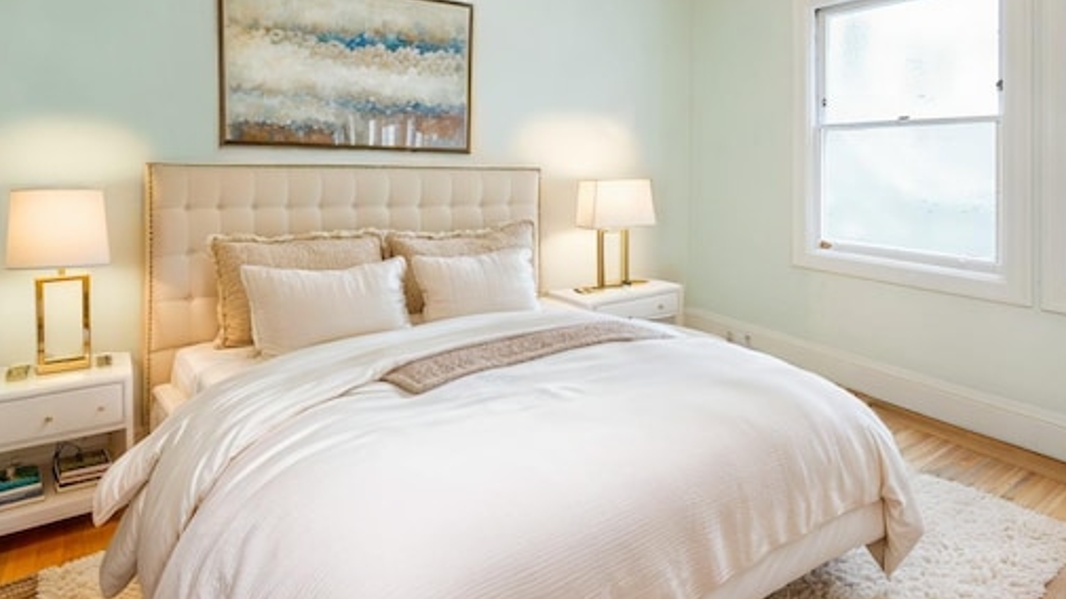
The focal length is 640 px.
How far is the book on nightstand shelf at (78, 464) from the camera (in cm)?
235.7
